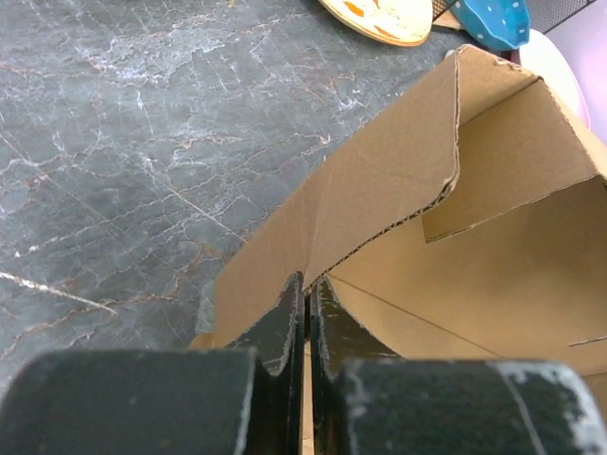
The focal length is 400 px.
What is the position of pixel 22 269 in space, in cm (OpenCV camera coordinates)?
(-13.5, 2.0, 19.1)

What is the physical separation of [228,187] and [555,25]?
630 mm

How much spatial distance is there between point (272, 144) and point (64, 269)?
15.9cm

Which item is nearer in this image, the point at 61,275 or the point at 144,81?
the point at 61,275

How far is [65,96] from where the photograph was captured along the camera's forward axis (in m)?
0.223

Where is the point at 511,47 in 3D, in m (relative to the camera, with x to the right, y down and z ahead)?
(0.270, -0.234, 0.503)

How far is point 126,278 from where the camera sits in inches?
8.45

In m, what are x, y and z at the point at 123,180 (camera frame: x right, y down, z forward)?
(-0.103, -0.027, 0.228)

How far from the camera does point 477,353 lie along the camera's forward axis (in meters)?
0.269

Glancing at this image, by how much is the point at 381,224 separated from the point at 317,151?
217mm

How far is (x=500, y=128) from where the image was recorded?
14.9 cm

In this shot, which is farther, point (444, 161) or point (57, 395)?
point (444, 161)

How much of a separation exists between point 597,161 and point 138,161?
22.4 cm

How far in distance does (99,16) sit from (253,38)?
110 millimetres

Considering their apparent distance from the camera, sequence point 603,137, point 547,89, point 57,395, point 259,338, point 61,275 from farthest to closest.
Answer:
1. point 603,137
2. point 61,275
3. point 547,89
4. point 259,338
5. point 57,395

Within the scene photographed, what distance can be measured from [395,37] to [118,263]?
336 mm

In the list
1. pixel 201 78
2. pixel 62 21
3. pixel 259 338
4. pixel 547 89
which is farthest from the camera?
pixel 201 78

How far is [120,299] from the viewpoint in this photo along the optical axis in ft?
0.690

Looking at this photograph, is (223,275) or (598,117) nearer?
(223,275)

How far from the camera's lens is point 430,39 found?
1.525 ft

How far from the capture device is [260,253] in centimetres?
18.7

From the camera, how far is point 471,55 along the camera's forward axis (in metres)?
0.132

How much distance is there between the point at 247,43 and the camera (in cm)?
30.7
